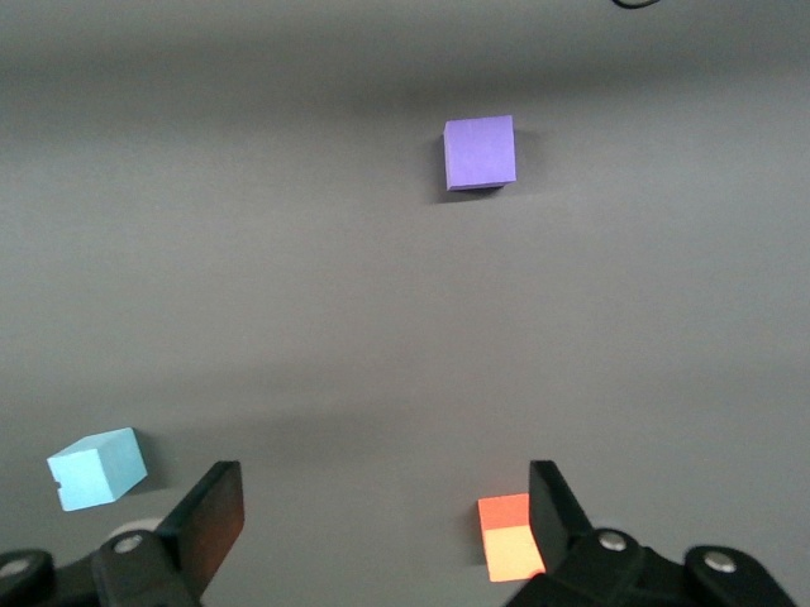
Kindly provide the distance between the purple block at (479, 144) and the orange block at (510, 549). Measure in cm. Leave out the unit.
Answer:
41.4
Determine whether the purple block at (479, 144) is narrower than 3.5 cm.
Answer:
nope
